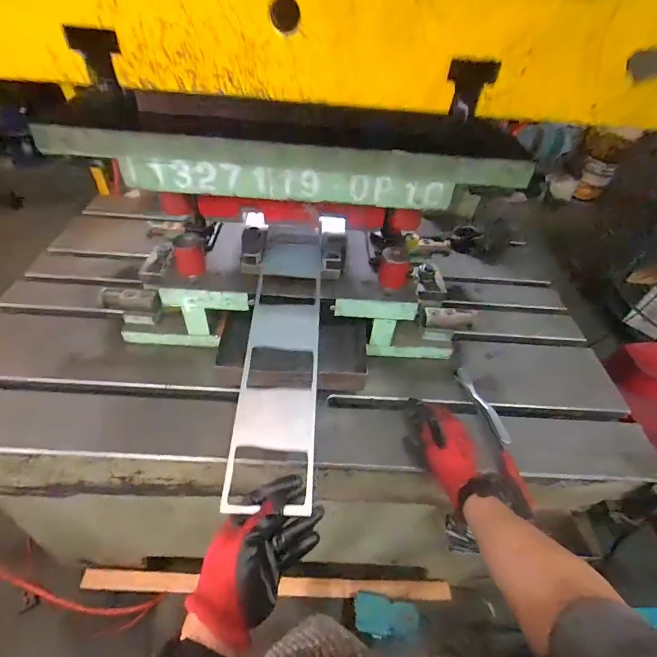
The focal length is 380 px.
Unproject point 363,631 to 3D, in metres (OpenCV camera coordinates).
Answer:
(0.094, 0.816, 1.035)

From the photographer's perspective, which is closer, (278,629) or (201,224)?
(201,224)

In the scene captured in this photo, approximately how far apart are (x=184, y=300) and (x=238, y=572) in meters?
0.441

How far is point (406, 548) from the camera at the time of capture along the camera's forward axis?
4.072ft

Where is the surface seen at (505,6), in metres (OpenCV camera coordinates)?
(0.127, -0.231, 0.275)

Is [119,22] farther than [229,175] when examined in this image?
No

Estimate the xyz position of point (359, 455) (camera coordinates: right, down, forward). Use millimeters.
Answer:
(53, 222, 669)

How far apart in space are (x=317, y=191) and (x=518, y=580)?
1.606ft

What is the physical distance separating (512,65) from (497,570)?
18.65 inches

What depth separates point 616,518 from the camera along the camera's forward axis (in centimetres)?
68.5

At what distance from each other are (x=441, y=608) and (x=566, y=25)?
135.1 cm

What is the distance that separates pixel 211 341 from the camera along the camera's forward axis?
0.731 meters

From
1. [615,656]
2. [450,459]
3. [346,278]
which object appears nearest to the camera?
[615,656]

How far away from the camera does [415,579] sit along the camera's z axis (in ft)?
3.960

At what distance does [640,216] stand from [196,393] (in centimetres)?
78.1

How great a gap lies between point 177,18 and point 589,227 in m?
0.835

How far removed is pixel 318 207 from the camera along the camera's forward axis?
1.913ft

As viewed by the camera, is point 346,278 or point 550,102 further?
point 346,278

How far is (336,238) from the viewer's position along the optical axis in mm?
677

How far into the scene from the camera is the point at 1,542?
3.635ft

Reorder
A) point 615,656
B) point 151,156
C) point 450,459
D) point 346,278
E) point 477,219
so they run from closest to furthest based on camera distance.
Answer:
point 615,656, point 151,156, point 450,459, point 346,278, point 477,219

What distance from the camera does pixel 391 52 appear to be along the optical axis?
301mm

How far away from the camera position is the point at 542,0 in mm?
272
